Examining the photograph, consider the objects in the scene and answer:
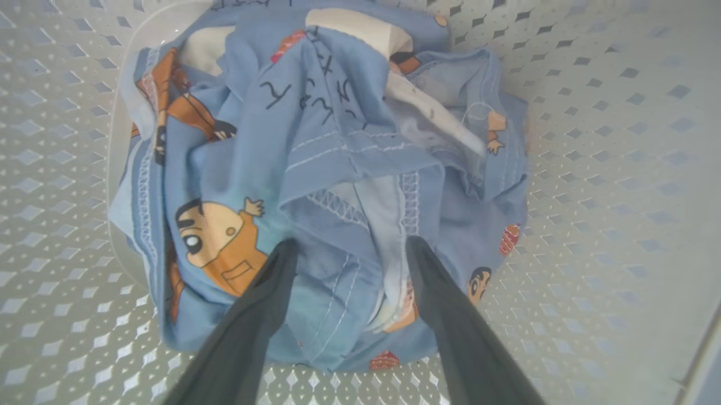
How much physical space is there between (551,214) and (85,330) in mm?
236

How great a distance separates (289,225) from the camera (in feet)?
0.296

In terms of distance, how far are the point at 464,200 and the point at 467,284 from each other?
0.035 m

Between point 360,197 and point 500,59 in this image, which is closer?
point 360,197

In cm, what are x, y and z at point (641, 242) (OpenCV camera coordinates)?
(11.9, 1.8, 11.1)

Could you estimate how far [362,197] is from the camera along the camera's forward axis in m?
0.089

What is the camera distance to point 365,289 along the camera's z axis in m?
0.098

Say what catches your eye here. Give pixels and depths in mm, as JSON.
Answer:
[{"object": "clothes", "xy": [338, 141], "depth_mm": 87}]

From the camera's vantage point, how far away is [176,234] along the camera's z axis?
10.3 cm

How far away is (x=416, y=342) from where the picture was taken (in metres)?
0.138

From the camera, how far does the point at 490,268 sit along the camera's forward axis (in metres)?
0.127

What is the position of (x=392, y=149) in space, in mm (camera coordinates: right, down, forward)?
(11, -16, 89)

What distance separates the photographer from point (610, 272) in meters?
0.121

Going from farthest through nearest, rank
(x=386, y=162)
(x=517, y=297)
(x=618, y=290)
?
(x=517, y=297), (x=618, y=290), (x=386, y=162)

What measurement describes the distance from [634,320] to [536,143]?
9.5cm

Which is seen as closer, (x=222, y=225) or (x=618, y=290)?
(x=222, y=225)

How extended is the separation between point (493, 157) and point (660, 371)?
0.102m

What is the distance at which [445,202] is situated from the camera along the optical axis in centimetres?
10.7
